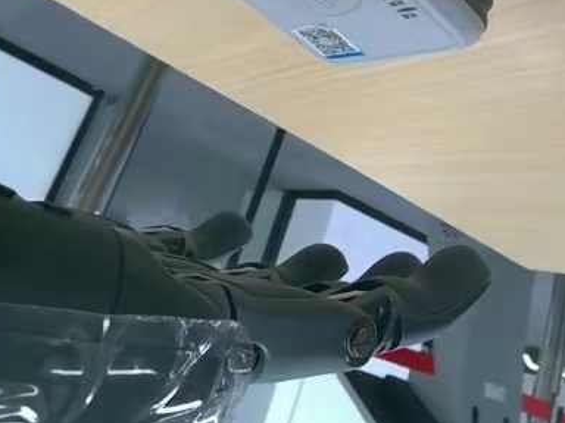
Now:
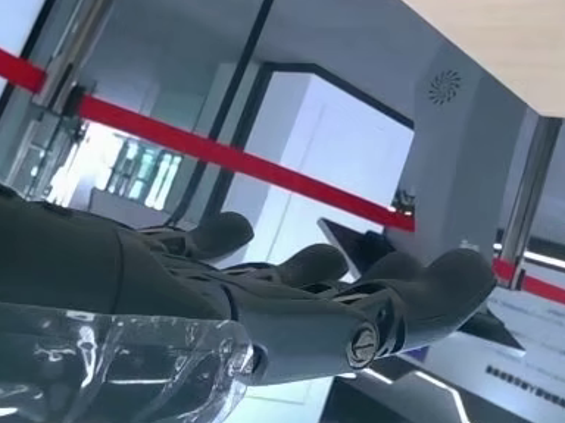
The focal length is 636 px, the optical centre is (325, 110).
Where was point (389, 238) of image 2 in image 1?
[410, 382]
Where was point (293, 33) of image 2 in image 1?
[313, 163]
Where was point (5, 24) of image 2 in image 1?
[33, 166]
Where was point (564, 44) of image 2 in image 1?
[524, 213]
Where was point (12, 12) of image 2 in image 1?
[40, 154]
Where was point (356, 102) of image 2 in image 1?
[381, 225]
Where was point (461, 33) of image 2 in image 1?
[427, 202]
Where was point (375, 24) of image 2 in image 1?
hidden
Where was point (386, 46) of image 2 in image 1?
hidden
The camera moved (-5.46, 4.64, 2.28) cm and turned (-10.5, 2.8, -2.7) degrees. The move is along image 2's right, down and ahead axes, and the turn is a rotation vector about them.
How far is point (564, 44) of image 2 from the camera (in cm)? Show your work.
Same point in image 1: (524, 213)
Lens distortion: small
Without the rotation = (524, 213) rotated by (10.5, -2.8, 2.7) degrees = (486, 103)
Shift in x = 486 - 564 = -78 px
Pixels from centre = 486 - 325 = 161 px
Depth = (focal length * move right - pixels from centre * move ahead) / shift = (636 * (-5.46) - 161 * 2.28) / (-78) = (-3472.56 - 367.08) / (-78) = -3839.64 / (-78) = 49.2 cm
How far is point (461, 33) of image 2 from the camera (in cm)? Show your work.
Same point in image 1: (427, 202)
Lens distortion: small
Without the rotation = (427, 202) rotated by (10.5, -2.8, 2.7) degrees = (393, 88)
Shift in x = 393 - 461 = -68 px
Pixels from centre = 393 - 325 = 68 px
Depth = (focal length * move right - pixels from centre * move ahead) / shift = (636 * (-5.46) - 68 * 2.28) / (-68) = (-3472.56 - 155.04) / (-68) = -3627.6 / (-68) = 53.3 cm
